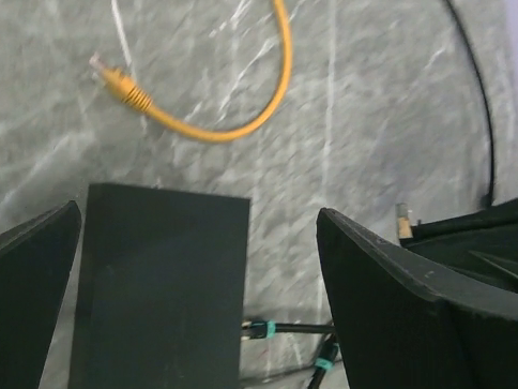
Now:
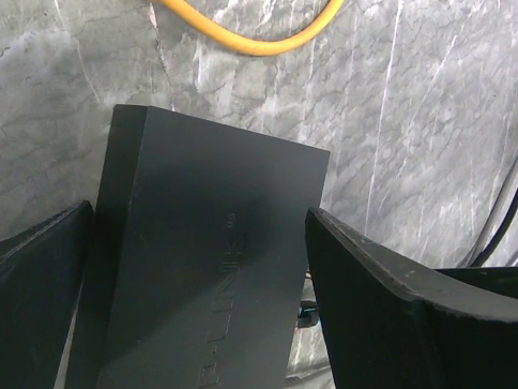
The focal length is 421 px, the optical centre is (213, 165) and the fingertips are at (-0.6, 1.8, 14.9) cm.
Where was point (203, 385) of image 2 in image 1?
[168, 376]
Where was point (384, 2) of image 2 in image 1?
[316, 100]
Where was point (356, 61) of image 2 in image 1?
[297, 142]
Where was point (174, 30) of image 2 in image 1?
[158, 129]
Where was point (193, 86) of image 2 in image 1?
[172, 163]
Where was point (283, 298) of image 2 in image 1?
[228, 311]
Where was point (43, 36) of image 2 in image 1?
[77, 137]
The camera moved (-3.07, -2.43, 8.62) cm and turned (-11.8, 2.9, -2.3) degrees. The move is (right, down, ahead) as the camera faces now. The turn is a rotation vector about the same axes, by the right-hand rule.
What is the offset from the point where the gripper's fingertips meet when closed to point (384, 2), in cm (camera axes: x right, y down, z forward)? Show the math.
Same point in image 1: (316, 100)
Lens distortion: small
With the camera's turn undone = (316, 100) rotated by (11.8, -2.9, 2.3) degrees = (303, 12)
Parallax in x = 303 - 384 = -81 px
Pixels from centre = 303 - 213 = 90 px
Depth = (focal length * move right - pixels from centre * move ahead) / parallax = (421 * (-3.07) - 90 * 8.62) / (-81) = (-1292.47 - 775.8) / (-81) = -2068.27 / (-81) = 25.5 cm
Right of the camera = (x - centre x) * depth / focal length = (384 - 213) * 25.5 / 421 = 10.4 cm
Down from the camera = (y - centre y) * depth / focal length = (2 - 165) * 25.5 / 421 = -9.9 cm
From the fingertips = (right, down, depth) - fingertips = (10.4, -9.9, 25.5) - (-0.6, 1.8, 14.9) = (11.0, -11.7, 10.6) cm
Would closing now pinch that exact spot? no
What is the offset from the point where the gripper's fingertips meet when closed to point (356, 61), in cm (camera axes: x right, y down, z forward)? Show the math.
Same point in image 1: (297, 142)
Lens distortion: small
With the camera's turn undone = (297, 142) rotated by (11.8, -2.9, 2.3) degrees = (280, 56)
Parallax in x = 280 - 356 = -76 px
Pixels from centre = 280 - 213 = 67 px
Depth = (focal length * move right - pixels from centre * move ahead) / parallax = (421 * (-3.07) - 67 * 8.62) / (-76) = (-1292.47 - 577.54) / (-76) = -1870.01 / (-76) = 24.6 cm
Right of the camera = (x - centre x) * depth / focal length = (356 - 213) * 24.6 / 421 = 8.4 cm
Down from the camera = (y - centre y) * depth / focal length = (61 - 165) * 24.6 / 421 = -6.1 cm
From the fingertips = (right, down, depth) - fingertips = (8.4, -6.1, 24.6) - (-0.6, 1.8, 14.9) = (9.0, -7.9, 9.7) cm
Would closing now pinch that exact spot? no
